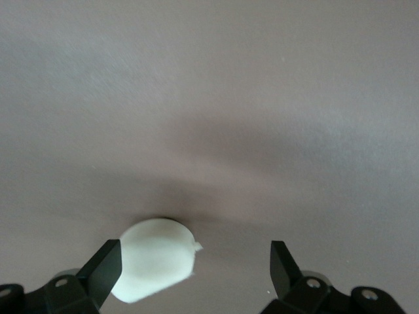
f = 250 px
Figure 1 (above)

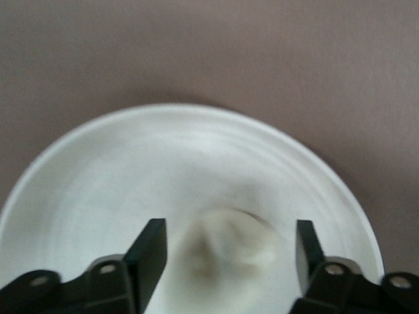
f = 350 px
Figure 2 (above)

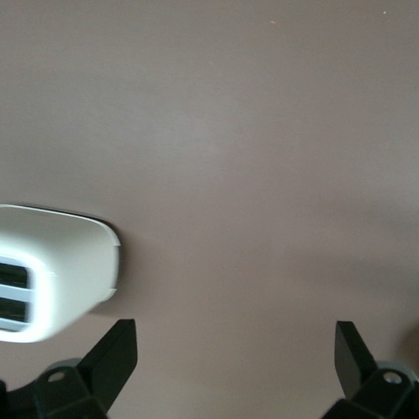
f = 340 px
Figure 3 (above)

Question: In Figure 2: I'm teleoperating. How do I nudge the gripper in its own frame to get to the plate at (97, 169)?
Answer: left: 0.069 m; up: 0.034 m; forward: 0.018 m

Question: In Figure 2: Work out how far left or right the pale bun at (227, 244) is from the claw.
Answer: left: 0.004 m

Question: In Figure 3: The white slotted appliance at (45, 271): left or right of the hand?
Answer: left

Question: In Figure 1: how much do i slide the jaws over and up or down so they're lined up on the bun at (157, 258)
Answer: left: 0.026 m; down: 0.004 m

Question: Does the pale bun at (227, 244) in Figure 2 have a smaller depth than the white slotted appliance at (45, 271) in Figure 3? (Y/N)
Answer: Y

